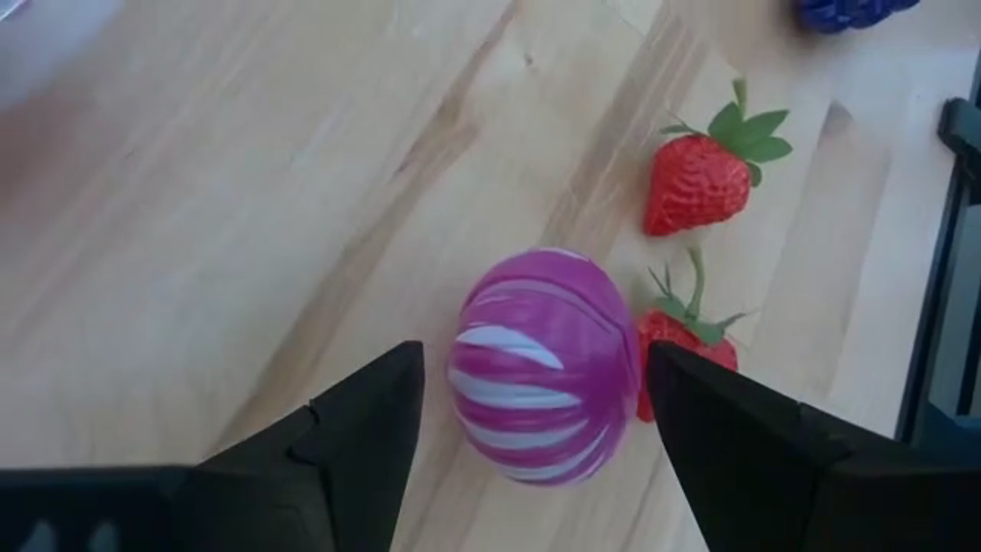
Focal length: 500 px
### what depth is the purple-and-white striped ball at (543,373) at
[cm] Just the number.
10.0

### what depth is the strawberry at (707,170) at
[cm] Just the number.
15.3

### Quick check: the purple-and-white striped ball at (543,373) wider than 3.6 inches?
no

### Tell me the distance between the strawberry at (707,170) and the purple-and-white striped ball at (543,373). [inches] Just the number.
3.7

